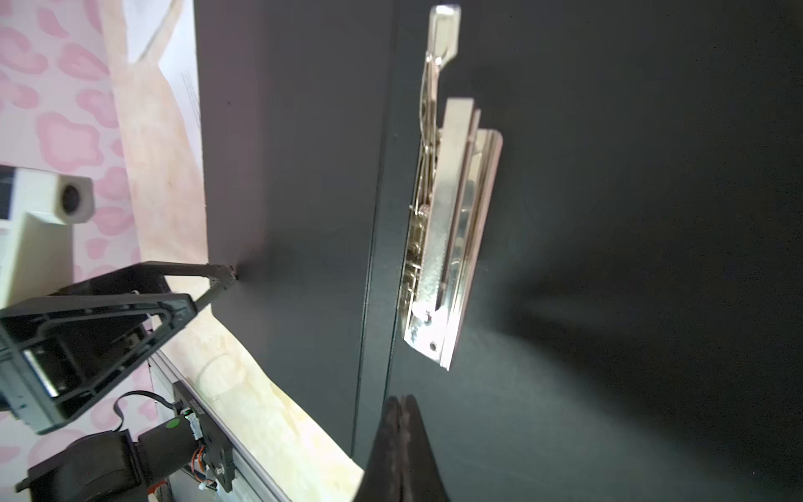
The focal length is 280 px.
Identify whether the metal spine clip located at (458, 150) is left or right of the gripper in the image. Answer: Right.
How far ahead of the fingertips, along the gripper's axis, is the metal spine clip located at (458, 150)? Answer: 3.0 cm.
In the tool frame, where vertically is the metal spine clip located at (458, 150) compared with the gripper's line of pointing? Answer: 7.4 cm up.
